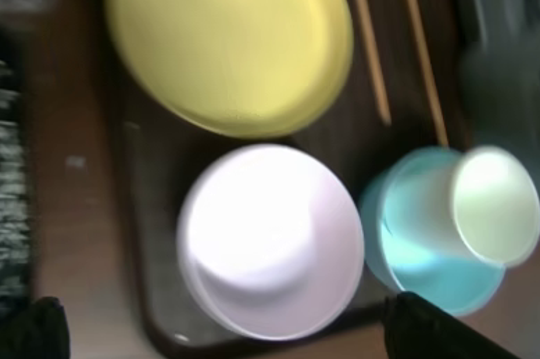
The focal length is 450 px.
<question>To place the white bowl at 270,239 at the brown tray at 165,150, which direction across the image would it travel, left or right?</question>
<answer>left</answer>
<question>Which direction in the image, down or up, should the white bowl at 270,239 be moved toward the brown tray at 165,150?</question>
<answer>up</answer>
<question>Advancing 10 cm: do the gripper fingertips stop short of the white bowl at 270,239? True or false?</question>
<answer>True.</answer>
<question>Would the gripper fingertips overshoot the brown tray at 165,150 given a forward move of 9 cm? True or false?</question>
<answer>False.</answer>
